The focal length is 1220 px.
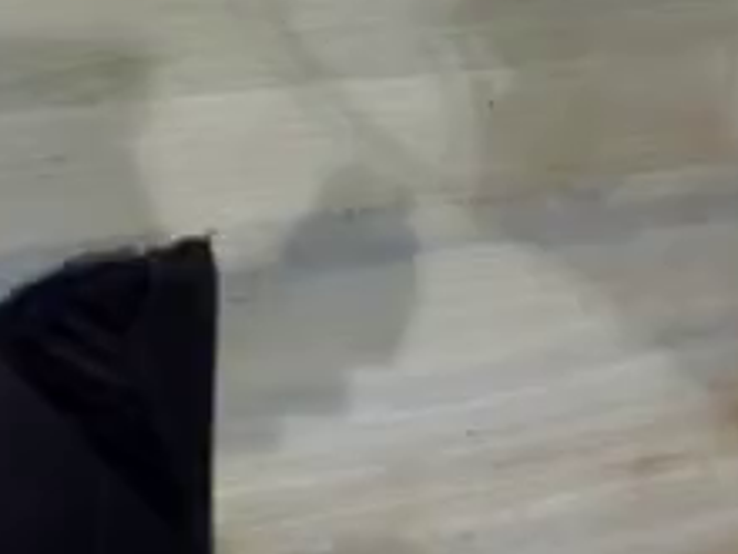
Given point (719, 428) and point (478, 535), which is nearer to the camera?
point (478, 535)

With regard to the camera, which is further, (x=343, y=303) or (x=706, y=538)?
(x=706, y=538)

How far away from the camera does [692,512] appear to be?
0.509 m

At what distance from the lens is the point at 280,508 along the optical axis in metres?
0.443

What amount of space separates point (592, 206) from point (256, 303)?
0.450ft

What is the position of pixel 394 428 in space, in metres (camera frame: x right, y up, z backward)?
(0.008, -0.055, -0.457)

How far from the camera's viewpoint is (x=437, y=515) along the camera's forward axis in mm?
467

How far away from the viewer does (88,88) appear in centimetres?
40.0

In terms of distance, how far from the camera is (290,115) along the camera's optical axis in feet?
1.406

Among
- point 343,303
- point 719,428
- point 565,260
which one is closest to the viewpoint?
point 343,303

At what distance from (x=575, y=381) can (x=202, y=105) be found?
0.179 metres

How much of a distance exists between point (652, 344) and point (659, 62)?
0.109 meters

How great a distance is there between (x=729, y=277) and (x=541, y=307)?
83 mm

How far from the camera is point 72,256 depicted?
40.4 cm

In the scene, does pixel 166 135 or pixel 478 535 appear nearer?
pixel 166 135

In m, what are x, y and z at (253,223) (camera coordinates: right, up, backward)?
(-0.041, 0.019, -0.427)

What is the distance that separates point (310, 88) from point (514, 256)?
10.2cm

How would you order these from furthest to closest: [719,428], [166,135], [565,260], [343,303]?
[719,428] → [565,260] → [343,303] → [166,135]

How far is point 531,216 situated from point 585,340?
0.053 meters

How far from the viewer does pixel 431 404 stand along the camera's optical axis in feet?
1.513

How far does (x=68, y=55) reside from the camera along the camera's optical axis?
0.397 meters

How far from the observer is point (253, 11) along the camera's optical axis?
419 mm

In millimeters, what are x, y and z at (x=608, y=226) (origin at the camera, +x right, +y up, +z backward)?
(90, 20, -481)
